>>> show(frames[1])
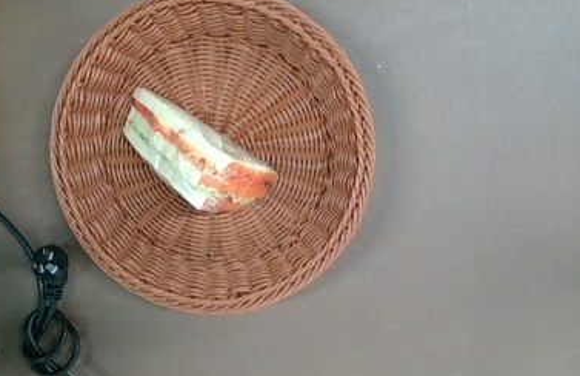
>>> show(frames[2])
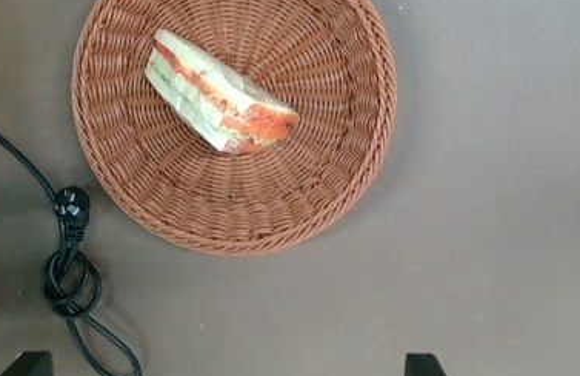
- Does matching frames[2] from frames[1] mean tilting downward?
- yes
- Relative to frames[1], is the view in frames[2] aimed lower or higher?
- lower
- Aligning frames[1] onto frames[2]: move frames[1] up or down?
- up
